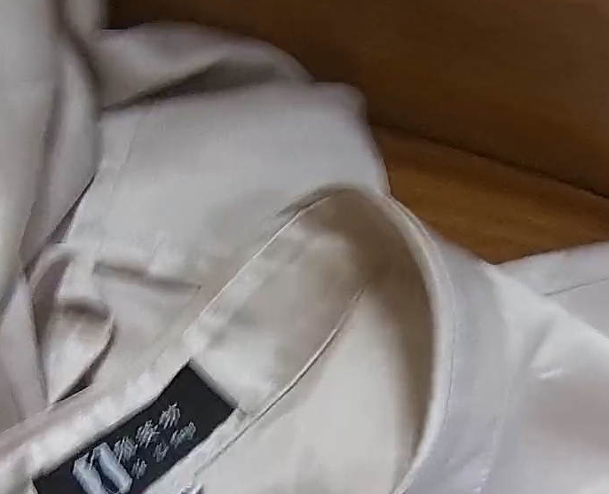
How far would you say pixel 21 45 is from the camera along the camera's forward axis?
0.492ft

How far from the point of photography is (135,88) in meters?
0.188

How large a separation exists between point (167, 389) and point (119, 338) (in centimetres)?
1.9

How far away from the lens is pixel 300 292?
170 millimetres

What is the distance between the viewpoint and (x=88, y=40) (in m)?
0.179

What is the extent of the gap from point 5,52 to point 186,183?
62 mm

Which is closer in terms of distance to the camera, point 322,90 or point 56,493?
point 56,493

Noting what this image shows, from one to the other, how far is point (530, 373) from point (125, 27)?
0.164 meters

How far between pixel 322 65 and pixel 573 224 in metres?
0.102

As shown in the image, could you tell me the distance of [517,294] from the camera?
7.29 inches

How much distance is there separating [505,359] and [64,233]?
123 mm

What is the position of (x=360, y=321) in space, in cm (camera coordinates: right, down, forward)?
(1.5, 1.9, 17.2)

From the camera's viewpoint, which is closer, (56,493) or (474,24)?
(56,493)

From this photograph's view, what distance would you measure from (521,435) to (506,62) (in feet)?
0.374

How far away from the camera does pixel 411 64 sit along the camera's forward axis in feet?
0.675

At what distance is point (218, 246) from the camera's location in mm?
176

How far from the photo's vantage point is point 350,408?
0.542 feet

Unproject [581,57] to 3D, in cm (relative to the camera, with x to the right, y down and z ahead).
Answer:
(8.1, -6.2, 18.8)

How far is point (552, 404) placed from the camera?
176 millimetres

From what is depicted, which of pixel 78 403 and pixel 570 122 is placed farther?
pixel 570 122

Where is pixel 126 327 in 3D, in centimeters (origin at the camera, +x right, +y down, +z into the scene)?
(-4.5, 1.9, 16.5)
